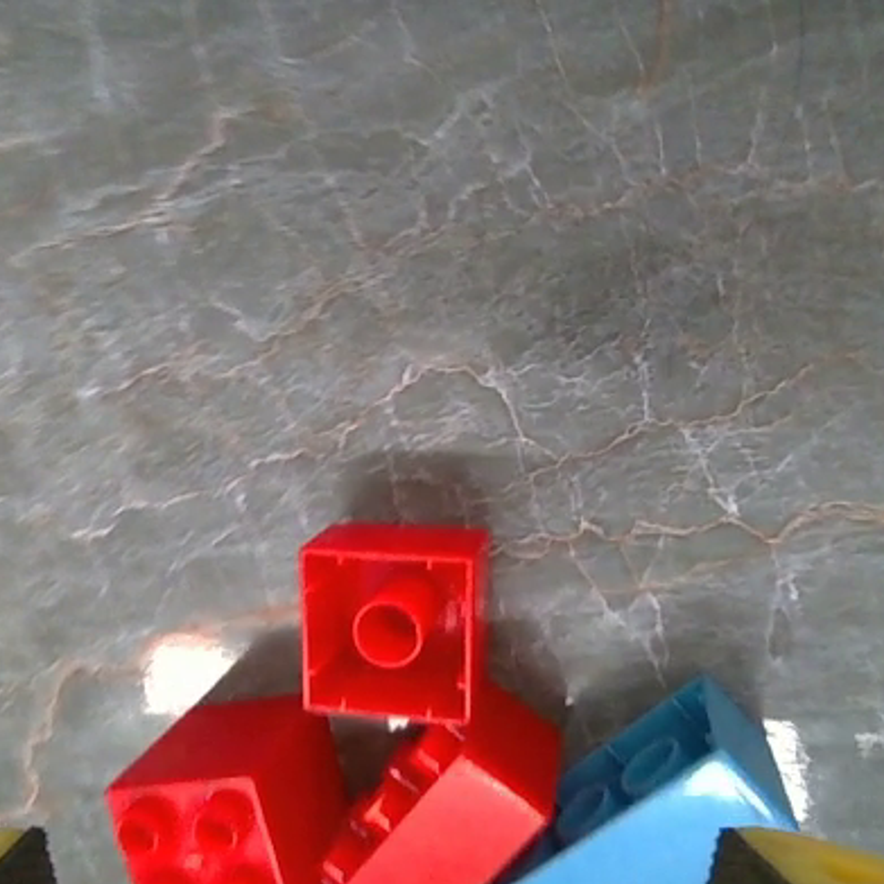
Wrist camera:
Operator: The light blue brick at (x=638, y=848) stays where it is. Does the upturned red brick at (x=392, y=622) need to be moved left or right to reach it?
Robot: Right.
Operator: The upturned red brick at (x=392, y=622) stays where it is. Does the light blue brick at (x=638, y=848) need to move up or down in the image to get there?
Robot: Up.
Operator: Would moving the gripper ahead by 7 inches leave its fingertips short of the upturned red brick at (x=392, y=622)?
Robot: No.
